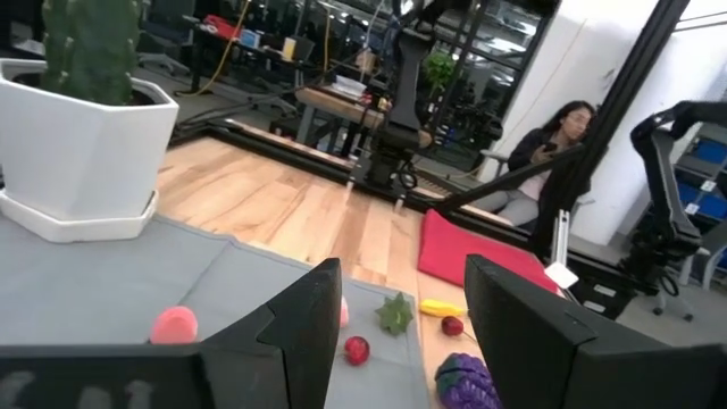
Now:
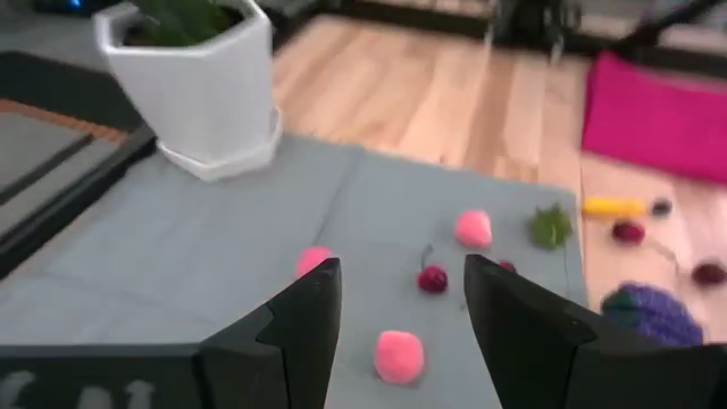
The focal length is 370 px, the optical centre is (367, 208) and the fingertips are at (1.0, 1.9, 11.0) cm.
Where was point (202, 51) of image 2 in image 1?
[112, 109]
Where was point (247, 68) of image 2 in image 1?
[145, 142]
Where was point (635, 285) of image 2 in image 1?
[458, 353]
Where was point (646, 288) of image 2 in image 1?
[465, 355]
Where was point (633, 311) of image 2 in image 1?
[457, 371]
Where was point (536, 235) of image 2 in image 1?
[384, 321]
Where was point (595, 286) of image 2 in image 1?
[430, 364]
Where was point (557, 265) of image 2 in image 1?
[401, 345]
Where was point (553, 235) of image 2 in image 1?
[398, 319]
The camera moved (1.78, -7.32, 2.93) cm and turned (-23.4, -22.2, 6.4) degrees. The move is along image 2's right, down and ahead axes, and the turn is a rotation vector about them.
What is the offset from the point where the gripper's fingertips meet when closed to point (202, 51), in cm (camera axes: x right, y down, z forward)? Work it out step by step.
Match in image 1: (112, 109)
Lens distortion: small
With the camera's turn undone = (112, 109) rotated by (23.4, 22.2, -6.4) degrees = (243, -22)
Shift in y = -22 - 51 = -73 px
Pixels from centre = -22 - 208 = -230 px
Depth = (focal length · move down - pixels from centre · move ahead) / shift = (370 · (-7.32) - (-230) · 2.93) / (-73) = (-2708.4 - (-673.9)) / (-73) = -2034.5 / (-73) = 27.9 cm
Right of the camera ≈ -12.6 cm
Down from the camera ≈ -12.0 cm
Offset = (right, down, depth) - fingertips = (-12.6, -12.0, 27.9) - (1.0, 1.9, 11.0) = (-13.6, -13.9, 16.9) cm
Is that point where the fingertips would close? no
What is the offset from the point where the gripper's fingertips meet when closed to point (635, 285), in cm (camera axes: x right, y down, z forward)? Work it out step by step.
Match in image 1: (458, 353)
Lens distortion: small
With the camera's turn undone = (458, 353) rotated by (23.4, 22.2, -6.4) degrees = (633, 184)
Shift in y = 184 - 285 = -101 px
Pixels from centre = 184 - 208 = -24 px
Depth = (focal length · move down - pixels from centre · move ahead) / shift = (370 · (-7.32) - (-24) · 2.93) / (-101) = (-2708.4 - (-70.32)) / (-101) = -2638.08 / (-101) = 26.1 cm
Right of the camera ≈ 19.2 cm
Down from the camera ≈ 5.5 cm
Offset = (right, down, depth) - fingertips = (19.2, 5.5, 26.1) - (1.0, 1.9, 11.0) = (18.2, 3.6, 15.1) cm
Is that point where the fingertips would close? no
